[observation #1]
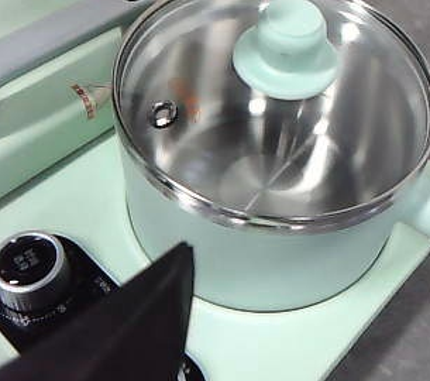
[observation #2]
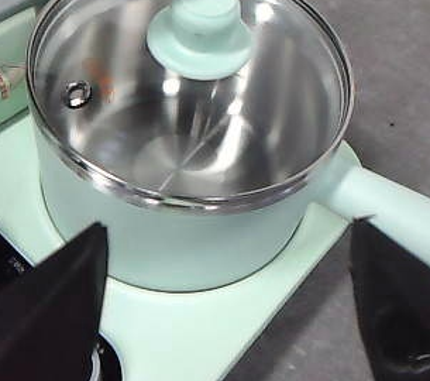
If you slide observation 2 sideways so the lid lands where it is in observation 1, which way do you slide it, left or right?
Right.
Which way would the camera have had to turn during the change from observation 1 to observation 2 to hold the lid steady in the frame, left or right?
Left.
